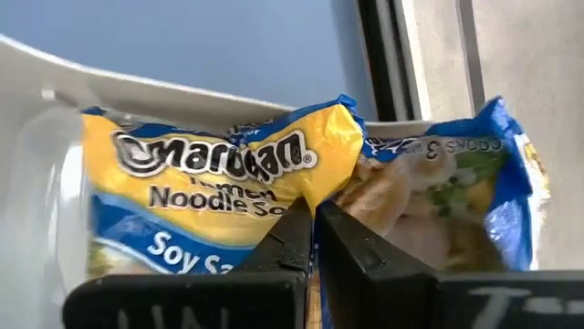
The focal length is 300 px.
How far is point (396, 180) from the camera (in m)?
0.111
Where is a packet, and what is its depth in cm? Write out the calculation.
Position in the image: (195, 188)
Endpoints: (93, 193), (347, 180)
Apparent span = √((347 − 93)² + (193 − 180)²) = 254 px
Physical span ≈ 8.9 cm
Distance from the camera = focal length × physical span ÷ apparent span = 300 × 8.9 ÷ 254 = 10.5 cm
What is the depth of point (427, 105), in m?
0.206
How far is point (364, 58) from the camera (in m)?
0.200
